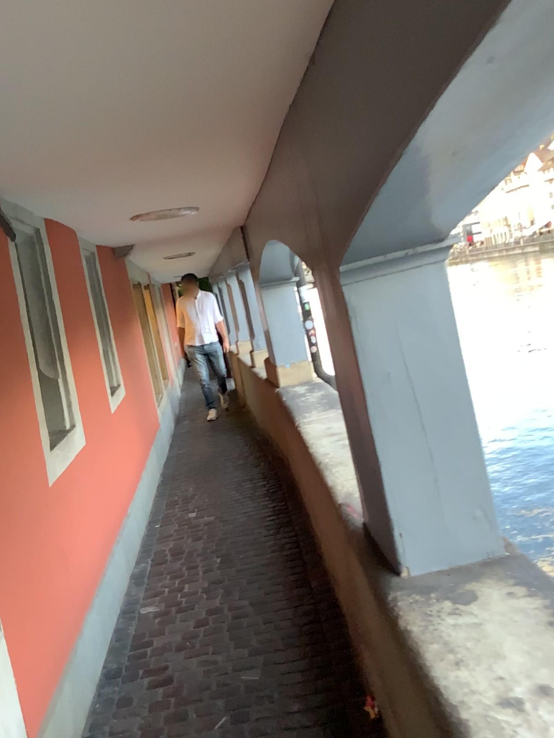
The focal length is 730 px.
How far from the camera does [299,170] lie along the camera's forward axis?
2.08 metres

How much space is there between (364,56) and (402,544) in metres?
1.32

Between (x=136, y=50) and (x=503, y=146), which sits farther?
(x=136, y=50)

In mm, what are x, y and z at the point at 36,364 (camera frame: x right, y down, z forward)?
(-1026, -20, 3151)

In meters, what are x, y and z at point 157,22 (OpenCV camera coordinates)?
(-0.21, -0.61, 1.27)

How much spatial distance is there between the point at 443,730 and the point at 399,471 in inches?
27.8

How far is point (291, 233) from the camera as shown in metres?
2.44

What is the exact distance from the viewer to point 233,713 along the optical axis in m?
2.67

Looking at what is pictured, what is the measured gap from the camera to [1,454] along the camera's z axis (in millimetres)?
2394

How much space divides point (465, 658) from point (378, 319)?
0.84 metres

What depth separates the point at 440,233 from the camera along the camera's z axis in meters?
1.77

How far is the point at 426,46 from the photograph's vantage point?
87cm

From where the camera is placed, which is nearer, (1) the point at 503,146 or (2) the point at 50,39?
(1) the point at 503,146

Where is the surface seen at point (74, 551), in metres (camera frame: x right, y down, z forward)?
(-0.86, 0.77, 3.15)

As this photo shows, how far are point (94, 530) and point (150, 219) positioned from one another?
177 cm

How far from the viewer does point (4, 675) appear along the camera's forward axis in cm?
206

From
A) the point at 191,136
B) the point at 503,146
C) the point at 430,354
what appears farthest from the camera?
the point at 191,136

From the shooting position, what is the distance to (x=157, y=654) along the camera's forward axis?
321cm

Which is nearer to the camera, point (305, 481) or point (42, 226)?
point (42, 226)

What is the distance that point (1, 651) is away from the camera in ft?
6.78

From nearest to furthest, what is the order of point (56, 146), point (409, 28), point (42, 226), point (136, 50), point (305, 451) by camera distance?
point (409, 28) → point (136, 50) → point (56, 146) → point (42, 226) → point (305, 451)

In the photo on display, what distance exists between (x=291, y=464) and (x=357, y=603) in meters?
1.75

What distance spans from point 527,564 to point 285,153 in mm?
1409
